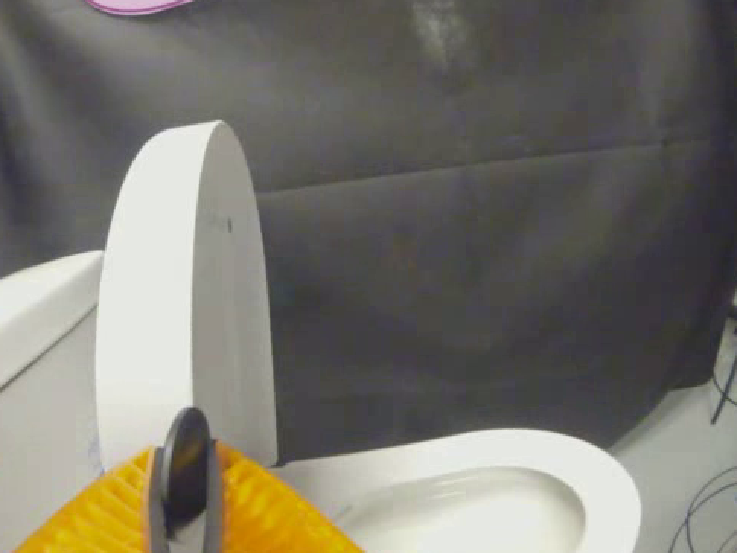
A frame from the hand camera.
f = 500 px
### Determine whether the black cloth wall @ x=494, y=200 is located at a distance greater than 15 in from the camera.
Yes.

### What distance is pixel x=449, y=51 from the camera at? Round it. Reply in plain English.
The z-distance from the camera to pixel x=449, y=51 is 22 in.

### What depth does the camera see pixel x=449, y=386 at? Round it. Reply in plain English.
In camera coordinates, pixel x=449, y=386 has a depth of 27 in.

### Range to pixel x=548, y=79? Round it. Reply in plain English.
The z-distance from the camera to pixel x=548, y=79 is 24 in.

